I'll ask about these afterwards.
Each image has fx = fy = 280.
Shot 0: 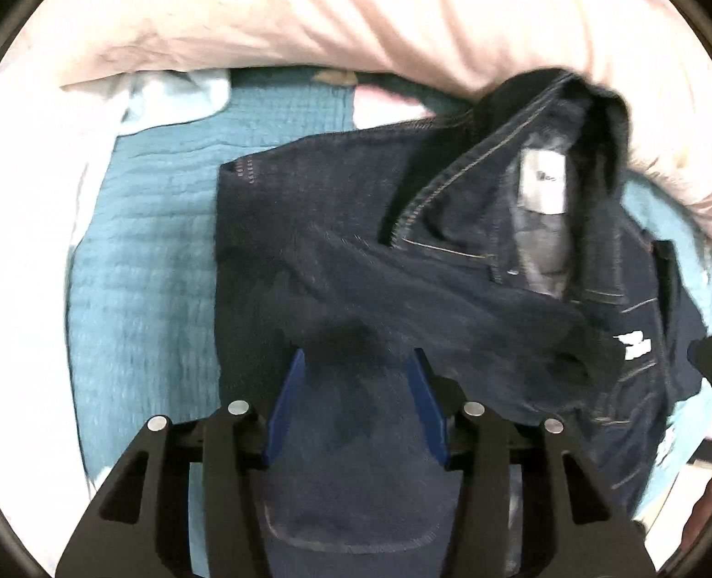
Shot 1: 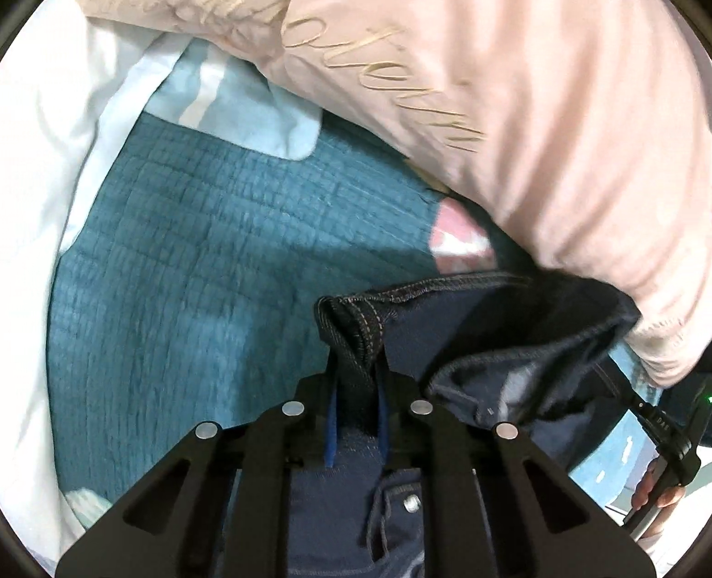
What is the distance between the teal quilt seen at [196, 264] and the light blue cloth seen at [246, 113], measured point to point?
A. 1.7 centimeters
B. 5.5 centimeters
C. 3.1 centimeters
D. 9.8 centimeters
D.
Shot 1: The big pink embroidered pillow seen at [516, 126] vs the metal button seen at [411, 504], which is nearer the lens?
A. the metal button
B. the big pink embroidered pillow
B.
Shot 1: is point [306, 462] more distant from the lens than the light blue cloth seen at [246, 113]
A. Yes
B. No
B.
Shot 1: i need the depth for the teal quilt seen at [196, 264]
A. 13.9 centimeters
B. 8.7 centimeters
A.
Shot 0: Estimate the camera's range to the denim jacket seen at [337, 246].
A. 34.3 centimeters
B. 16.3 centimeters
B.
